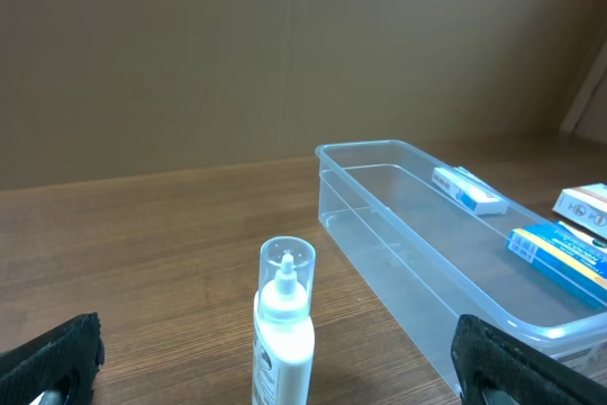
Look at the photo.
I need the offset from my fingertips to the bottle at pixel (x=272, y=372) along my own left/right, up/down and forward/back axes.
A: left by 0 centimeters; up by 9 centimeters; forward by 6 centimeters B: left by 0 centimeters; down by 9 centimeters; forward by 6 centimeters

B

